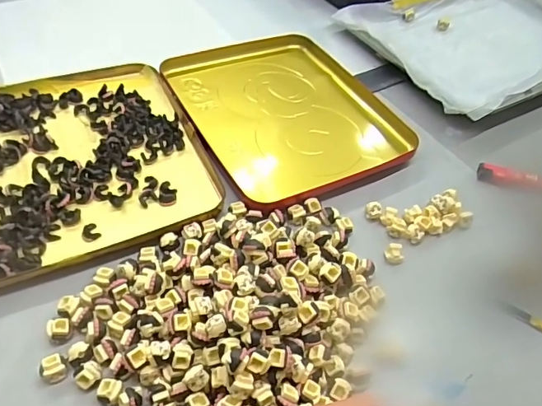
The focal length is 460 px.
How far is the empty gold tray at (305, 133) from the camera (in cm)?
50.6
